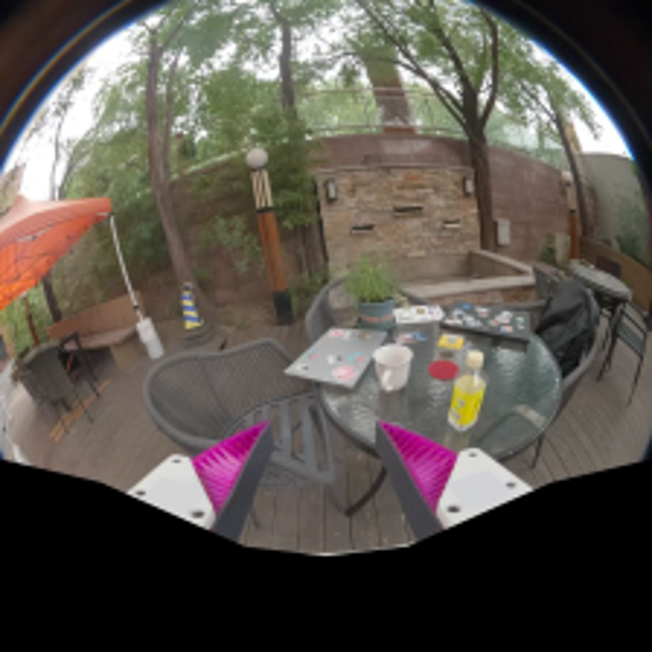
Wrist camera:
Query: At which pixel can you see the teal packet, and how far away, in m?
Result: Not in this picture.
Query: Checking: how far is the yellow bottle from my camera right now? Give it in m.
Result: 0.40 m.
